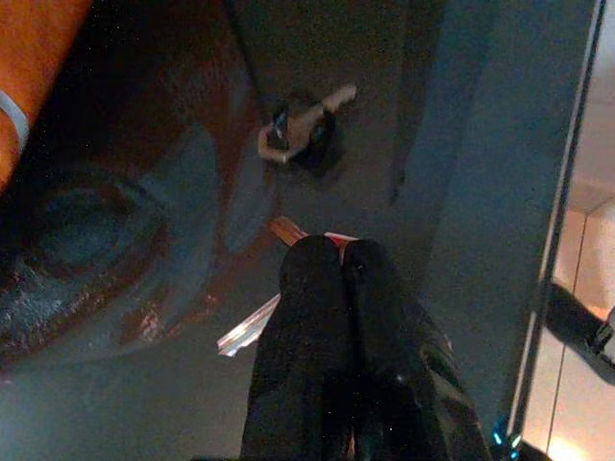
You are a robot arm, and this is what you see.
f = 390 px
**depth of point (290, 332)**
2.6 in

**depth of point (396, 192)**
6.3 in

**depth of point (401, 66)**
6.9 in

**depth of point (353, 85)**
6.9 in

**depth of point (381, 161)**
6.5 in

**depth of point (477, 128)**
6.4 in

